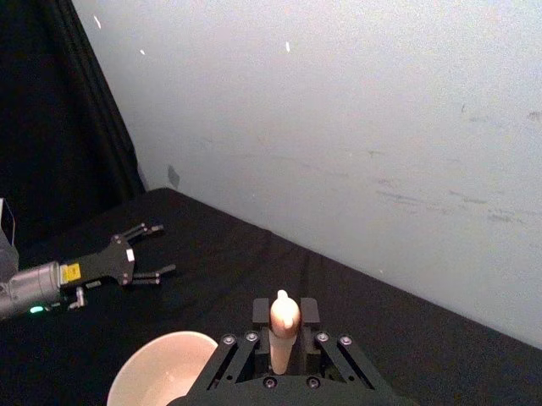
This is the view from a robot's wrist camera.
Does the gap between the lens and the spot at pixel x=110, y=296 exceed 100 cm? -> no
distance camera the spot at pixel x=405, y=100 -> approx. 38.2 cm
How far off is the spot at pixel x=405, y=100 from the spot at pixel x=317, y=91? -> approx. 12.6 cm
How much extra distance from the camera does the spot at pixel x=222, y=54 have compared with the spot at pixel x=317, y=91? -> approx. 9.8 cm
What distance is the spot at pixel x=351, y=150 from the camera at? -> approx. 46.7 cm
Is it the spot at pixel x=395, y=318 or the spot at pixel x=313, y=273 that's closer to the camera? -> the spot at pixel x=395, y=318
